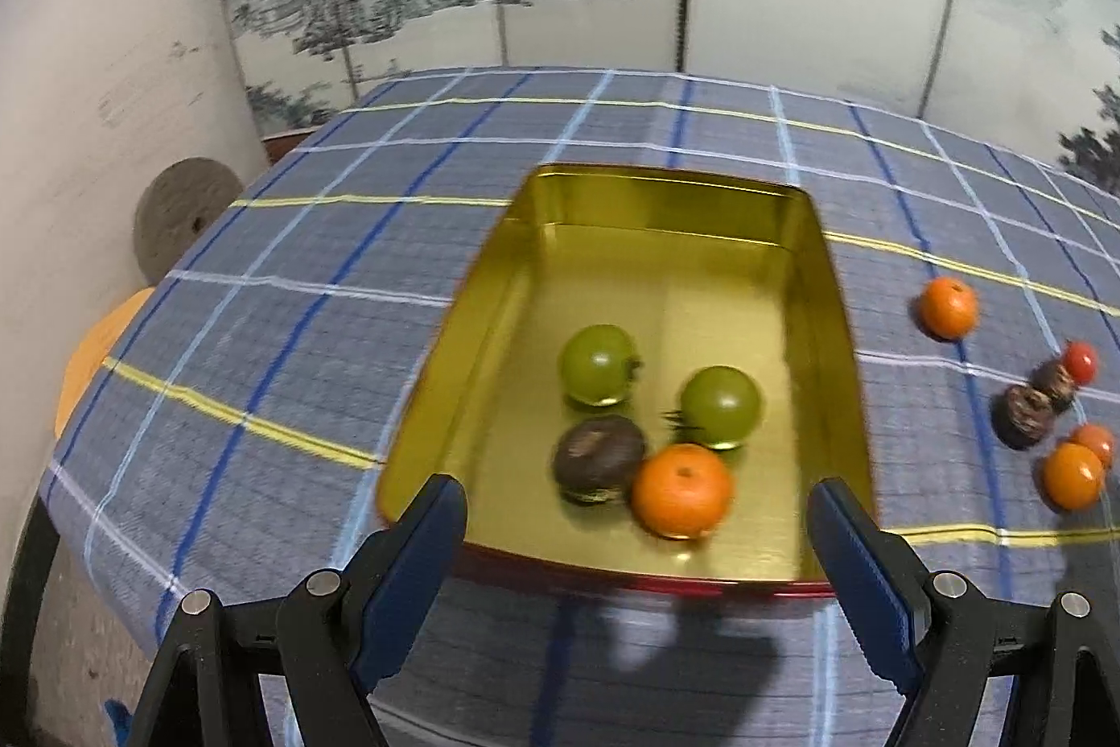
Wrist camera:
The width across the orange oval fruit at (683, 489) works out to 3.7 cm.
